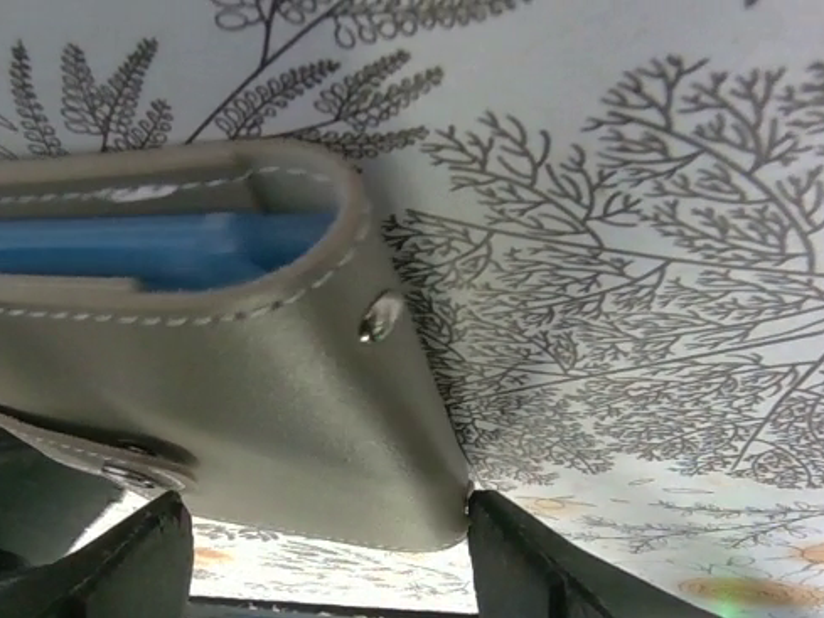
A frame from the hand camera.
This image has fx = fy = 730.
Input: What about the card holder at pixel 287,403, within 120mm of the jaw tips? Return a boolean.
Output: true
